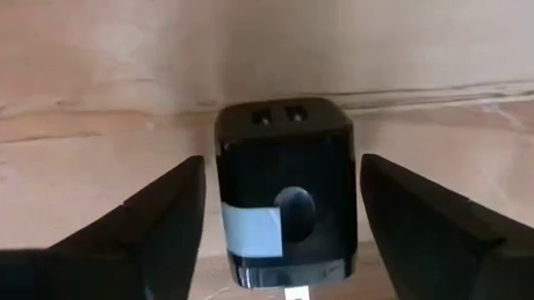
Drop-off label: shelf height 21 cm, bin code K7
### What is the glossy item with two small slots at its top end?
It looks like a small black electronic device, possibly a charger or adapter, with rounded corners.

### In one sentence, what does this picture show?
The picture shows a black boxy device on a wooden surface between the two dark fingers of a gripper.

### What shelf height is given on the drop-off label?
The shelf height given is 21 cm.

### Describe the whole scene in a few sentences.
A small black boxy device with a pale blue patch on its front sits on a light wooden surface. Two dark gripper fingers reach in from the lower left and lower right, one on each side of it. The wood has visible grain and a dark line running across it.

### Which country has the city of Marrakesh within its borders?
Marrakesh is in Morocco.

### Measure how far the black charger block near column 284, row 190 is from the gripper's fingertips. No need to be exact.
24 millimeters

